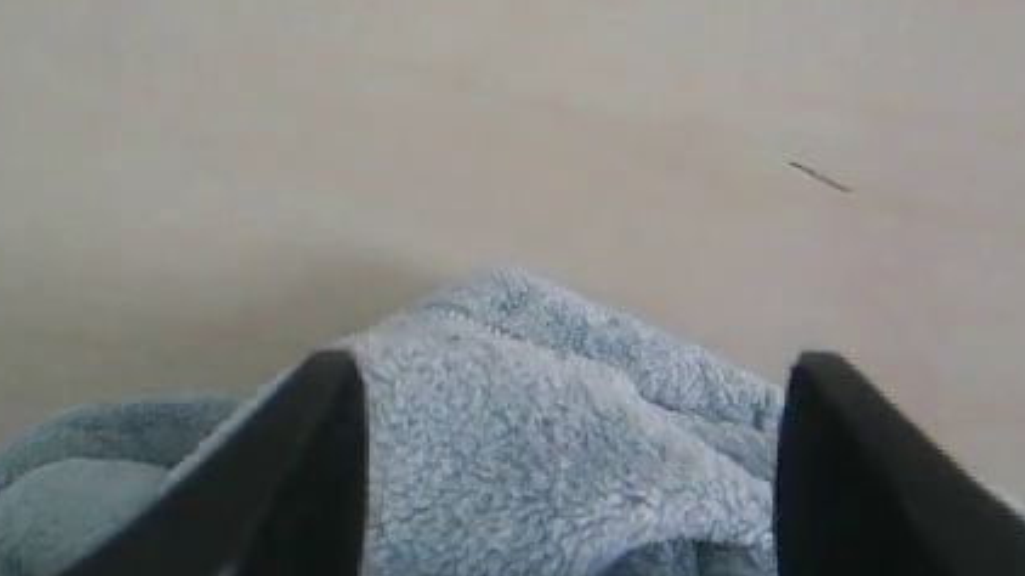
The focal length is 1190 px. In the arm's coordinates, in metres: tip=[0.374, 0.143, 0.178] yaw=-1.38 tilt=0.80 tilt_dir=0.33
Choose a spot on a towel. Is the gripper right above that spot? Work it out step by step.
Towel: at (569, 569)
Spot straight below the gripper: (649, 553)
Offset right in the picture ≈ -0.015 m
Offset up in the picture ≈ -0.003 m
Picture right, in the arm's axes = (cos(yaw), sin(yaw)) = (cos(-1.38), sin(-1.38)) = (0.190, -0.982)
Picture up, in the arm's axes = (-sin(yaw), cos(yaw)) = (0.982, 0.190)
Move = offset right × picture right + offset up × picture up = -0.015 × (0.190, -0.982) + (-0.003) × (0.982, 0.190) = (-0.006, 0.014) m
Goal = tip + move = (0.374, 0.143) + (-0.006, 0.014) = (0.368, 0.157) m
Length of the move = √((-0.006)² + 0.014²) = 0.015 m
Lined up (within 0.02 m)? 0.015 < 0.02, so yes
